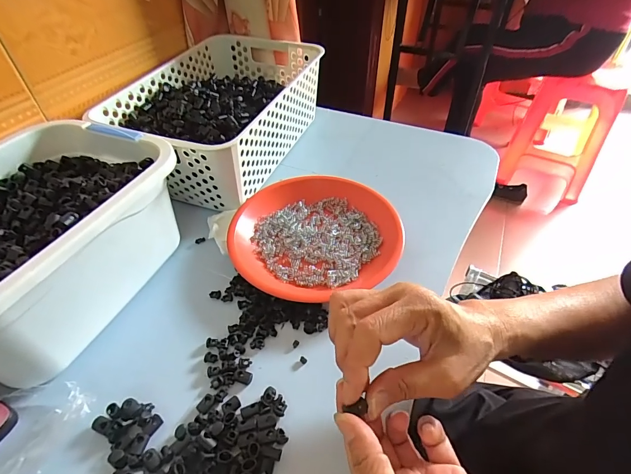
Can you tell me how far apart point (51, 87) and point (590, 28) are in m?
1.42

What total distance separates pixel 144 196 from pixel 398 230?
10.42 inches

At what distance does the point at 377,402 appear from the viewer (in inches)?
8.84

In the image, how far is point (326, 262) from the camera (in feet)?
1.32

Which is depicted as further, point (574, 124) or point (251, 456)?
point (574, 124)

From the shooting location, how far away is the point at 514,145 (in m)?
1.42

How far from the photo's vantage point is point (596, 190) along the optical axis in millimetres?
1665

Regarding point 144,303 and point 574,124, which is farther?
point 574,124

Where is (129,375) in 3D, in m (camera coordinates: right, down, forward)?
(-0.163, 0.122, 0.314)

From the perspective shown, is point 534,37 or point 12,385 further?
point 534,37

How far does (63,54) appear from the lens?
1.333 feet

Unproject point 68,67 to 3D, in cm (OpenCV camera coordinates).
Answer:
(-28.7, -19.6, 41.6)

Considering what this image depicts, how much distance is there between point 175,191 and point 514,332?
402 mm

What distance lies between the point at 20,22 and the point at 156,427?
41.3cm

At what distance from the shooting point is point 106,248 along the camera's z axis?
314mm

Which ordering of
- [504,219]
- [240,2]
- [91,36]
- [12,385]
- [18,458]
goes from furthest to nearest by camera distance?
1. [504,219]
2. [240,2]
3. [91,36]
4. [12,385]
5. [18,458]

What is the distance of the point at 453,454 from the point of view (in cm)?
24.3

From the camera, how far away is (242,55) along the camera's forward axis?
1.982ft

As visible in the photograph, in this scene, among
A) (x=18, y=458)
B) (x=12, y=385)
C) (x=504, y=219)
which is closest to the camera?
(x=18, y=458)

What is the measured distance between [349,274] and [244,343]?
0.13m

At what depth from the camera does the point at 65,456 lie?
0.27 m

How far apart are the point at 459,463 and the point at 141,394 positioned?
9.94 inches

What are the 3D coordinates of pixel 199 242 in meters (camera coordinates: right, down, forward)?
(-0.140, 0.007, 0.434)
